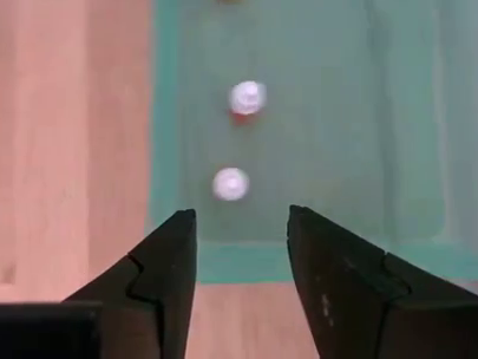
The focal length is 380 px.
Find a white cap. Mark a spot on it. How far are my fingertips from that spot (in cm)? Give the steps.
Where the fingertips would meet: pixel (239, 216), depth ≈ 11.0 cm
White cap: pixel (230, 180), depth ≈ 23.5 cm
Ahead = object depth - fingertip depth = 23.5 - 11.0 = 12.5 cm
Right of the fingertips ≈ 0.6 cm
Down from the fingertips ≈ -0.1 cm
Straight-line distance = √(ahead² + right² + down²) = √(12.5² + 0.6² + (-0.1)²) = 12.5 cm
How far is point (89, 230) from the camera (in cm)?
25.5
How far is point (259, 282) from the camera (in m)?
0.241
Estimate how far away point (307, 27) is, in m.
0.270
